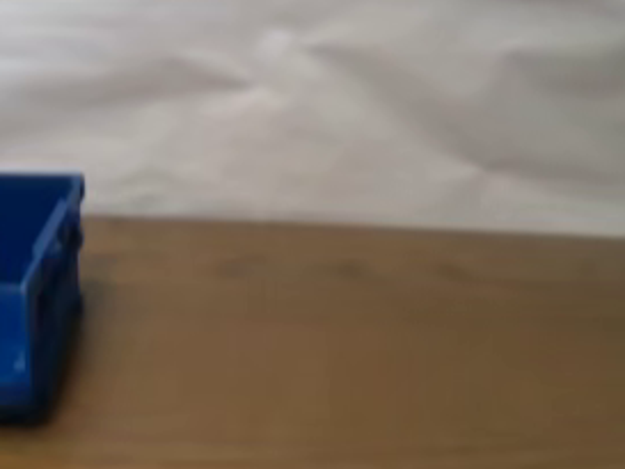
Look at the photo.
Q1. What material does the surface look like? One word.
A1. Wood

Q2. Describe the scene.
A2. A blue plastic bin sits at the left edge of a brown, wood-like surface, partly cut off by the frame. Behind it is a wrinkled, whitish backdrop. The image is blurry, and the rest of the surface is empty.

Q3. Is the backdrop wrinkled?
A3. Yes, it has visible creases.

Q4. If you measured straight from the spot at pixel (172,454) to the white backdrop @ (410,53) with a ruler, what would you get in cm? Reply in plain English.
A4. Going straight from the spot at pixel (172,454) to the white backdrop @ (410,53) covers 34.0 cm.

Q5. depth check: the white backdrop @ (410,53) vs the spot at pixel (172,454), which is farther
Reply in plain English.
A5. Of the two, the white backdrop @ (410,53) and the spot at pixel (172,454), the farther is the white backdrop @ (410,53).

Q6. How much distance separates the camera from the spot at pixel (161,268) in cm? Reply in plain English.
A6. The spot at pixel (161,268) appears at a camera distance of 53.4 cm.

